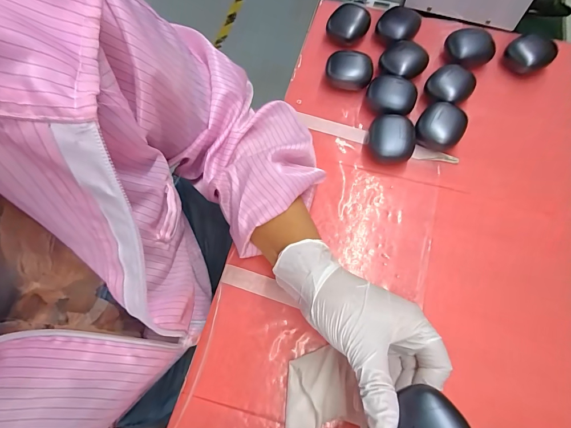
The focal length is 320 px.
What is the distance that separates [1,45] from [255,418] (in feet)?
0.947

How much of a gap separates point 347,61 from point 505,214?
0.827 ft

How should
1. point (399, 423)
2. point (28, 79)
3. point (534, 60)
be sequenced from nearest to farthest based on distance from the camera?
point (28, 79), point (399, 423), point (534, 60)

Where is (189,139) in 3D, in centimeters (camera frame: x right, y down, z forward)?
(-8.2, -6.3, 27.9)

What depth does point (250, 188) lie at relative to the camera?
0.269 metres

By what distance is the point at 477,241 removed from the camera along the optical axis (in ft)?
1.061

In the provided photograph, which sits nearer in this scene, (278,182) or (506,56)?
(278,182)

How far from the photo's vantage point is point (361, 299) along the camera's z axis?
215mm

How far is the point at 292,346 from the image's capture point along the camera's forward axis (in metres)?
0.288

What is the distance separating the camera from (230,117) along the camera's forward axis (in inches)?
12.03

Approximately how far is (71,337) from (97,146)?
12.4cm

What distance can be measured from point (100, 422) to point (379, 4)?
0.580 m

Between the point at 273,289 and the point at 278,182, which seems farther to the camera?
the point at 273,289

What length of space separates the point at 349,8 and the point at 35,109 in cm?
42.0

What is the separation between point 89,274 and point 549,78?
1.779ft

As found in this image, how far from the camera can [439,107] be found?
1.189 feet

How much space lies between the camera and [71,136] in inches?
5.41

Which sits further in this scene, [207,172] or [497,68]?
[497,68]

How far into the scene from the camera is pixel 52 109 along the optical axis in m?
0.132

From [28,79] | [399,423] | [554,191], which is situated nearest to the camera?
[28,79]

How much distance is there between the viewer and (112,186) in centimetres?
15.1

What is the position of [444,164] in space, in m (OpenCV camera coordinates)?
(0.182, -0.055, 0.362)

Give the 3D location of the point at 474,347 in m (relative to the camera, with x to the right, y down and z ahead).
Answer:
(0.176, 0.125, 0.282)
